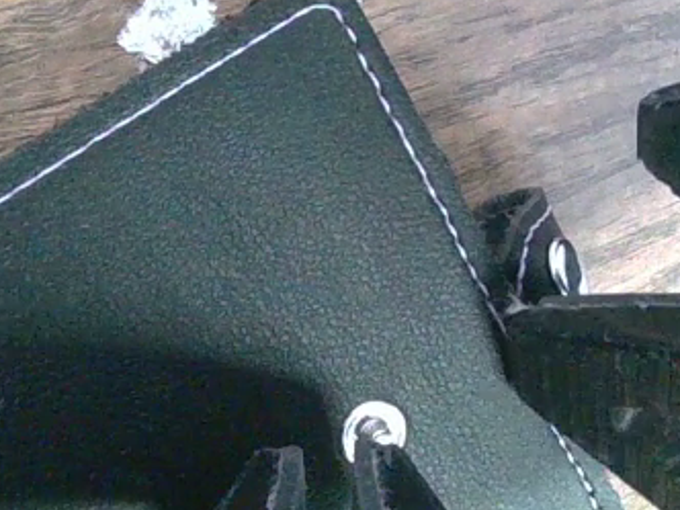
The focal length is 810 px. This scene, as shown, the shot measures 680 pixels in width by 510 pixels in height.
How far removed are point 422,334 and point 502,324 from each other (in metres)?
0.01

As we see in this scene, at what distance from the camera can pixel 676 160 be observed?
0.13 m

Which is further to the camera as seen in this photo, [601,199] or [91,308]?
[601,199]

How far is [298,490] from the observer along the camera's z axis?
0.08m

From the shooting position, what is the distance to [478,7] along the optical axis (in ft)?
0.44

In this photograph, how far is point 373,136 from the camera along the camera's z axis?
94 millimetres

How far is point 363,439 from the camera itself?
0.314 feet

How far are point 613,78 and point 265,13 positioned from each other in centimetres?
8.8

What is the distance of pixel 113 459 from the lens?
0.09m

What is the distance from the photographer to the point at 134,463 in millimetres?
88

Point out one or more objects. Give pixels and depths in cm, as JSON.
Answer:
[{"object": "small metal stud", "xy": [375, 425], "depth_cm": 10.1}, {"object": "black card holder", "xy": [154, 320], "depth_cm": 8.7}]

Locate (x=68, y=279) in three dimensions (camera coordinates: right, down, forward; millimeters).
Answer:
(-28, 2, 83)

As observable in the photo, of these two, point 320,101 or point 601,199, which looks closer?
point 320,101

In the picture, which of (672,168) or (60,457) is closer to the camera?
(60,457)

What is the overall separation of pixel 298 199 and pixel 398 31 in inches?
1.83

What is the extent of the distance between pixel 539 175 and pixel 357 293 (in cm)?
6.0

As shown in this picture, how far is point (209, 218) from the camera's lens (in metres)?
0.09

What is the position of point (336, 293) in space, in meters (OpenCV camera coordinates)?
(0.000, 0.004, 0.096)
